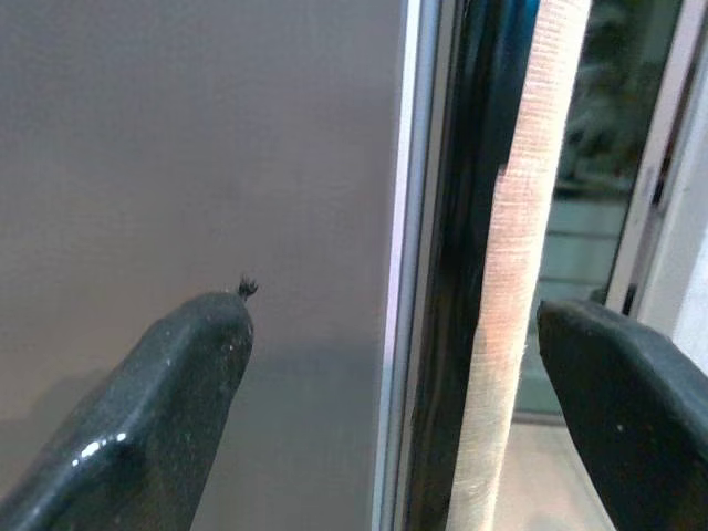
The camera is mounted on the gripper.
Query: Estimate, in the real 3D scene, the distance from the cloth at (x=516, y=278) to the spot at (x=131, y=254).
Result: 116 millimeters
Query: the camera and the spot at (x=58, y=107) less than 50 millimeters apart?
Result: no
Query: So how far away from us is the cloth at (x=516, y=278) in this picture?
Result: 135 millimeters
